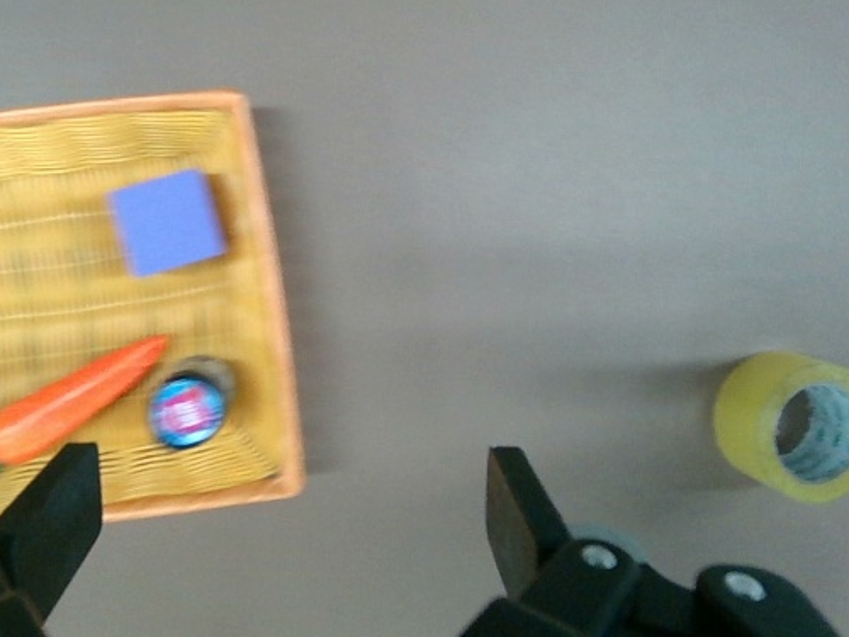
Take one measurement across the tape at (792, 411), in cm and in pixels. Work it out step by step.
True size ≈ 11.2 cm
Edges: (792, 354), (792, 496)
Size in pixels = 496 - 354 = 142 px
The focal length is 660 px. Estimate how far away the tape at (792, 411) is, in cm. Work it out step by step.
Depth = focal length × true size / size in pixels = 660 × 11.2 / 142 = 52.1 cm
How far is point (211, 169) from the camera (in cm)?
48.3
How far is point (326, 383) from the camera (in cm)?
51.8
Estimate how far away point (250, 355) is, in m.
0.48
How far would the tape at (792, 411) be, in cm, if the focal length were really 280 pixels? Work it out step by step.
Depth = focal length × true size / size in pixels = 280 × 11.2 / 142 = 22.1 cm
